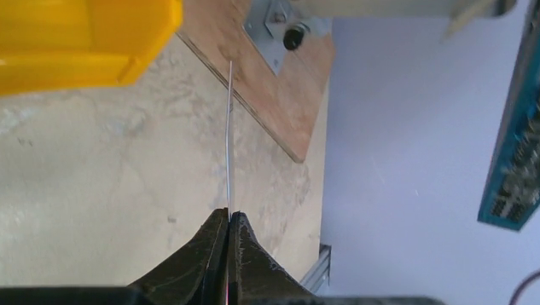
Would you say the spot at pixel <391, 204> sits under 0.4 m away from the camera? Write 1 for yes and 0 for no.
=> 0
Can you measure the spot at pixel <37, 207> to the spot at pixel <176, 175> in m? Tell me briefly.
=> Close to 0.136 m.
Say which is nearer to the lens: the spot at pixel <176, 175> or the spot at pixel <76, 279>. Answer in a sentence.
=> The spot at pixel <76, 279> is in front.
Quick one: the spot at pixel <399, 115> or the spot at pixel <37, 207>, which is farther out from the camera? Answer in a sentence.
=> My answer is the spot at pixel <399, 115>.
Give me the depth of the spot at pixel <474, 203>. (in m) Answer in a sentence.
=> It's about 0.652 m away.
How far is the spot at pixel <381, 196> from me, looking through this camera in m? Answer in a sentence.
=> It's 0.730 m away.
